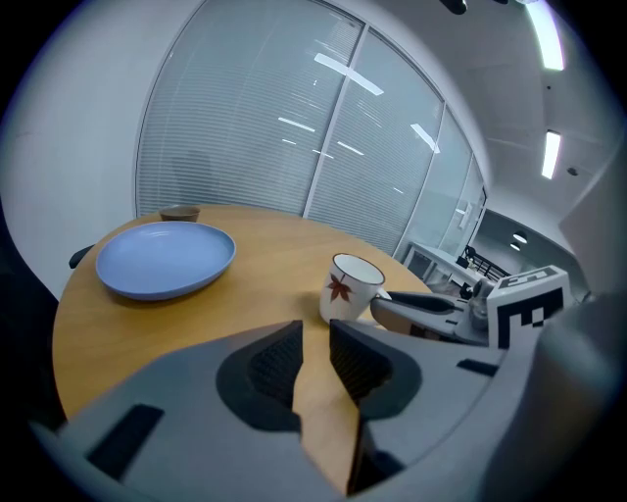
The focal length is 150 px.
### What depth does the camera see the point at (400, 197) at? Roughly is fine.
111 cm

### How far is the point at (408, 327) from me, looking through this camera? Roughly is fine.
12 cm

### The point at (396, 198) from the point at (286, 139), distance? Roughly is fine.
94 cm

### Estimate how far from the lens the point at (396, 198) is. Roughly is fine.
110 cm

